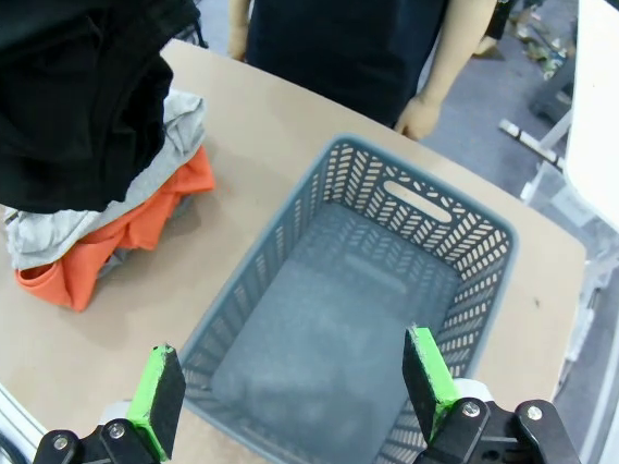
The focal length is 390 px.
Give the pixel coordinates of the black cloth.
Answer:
(52,81)

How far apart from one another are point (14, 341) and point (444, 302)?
548 mm

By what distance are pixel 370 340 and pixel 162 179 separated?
0.294 metres

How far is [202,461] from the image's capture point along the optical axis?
1.198ft

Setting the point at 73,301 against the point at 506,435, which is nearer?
the point at 506,435

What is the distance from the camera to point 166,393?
0.368 feet

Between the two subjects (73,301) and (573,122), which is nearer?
(73,301)

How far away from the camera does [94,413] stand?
37.2 centimetres

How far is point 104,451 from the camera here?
0.261 ft

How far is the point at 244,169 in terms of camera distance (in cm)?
51.9

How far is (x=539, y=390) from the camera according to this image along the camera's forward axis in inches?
16.51

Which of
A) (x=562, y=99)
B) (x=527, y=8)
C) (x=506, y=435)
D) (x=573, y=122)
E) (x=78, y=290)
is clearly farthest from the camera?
(x=527, y=8)

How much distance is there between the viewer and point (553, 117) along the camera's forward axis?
1.857 m

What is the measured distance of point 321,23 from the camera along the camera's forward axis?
1.855 ft

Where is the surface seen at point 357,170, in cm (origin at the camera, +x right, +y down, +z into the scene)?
(5.3, -6.8, 43.4)

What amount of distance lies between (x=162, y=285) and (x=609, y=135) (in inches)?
35.12

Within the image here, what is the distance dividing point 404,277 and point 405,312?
0.142 ft

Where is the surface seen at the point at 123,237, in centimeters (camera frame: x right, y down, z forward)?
(-20.6, 0.5, 40.8)
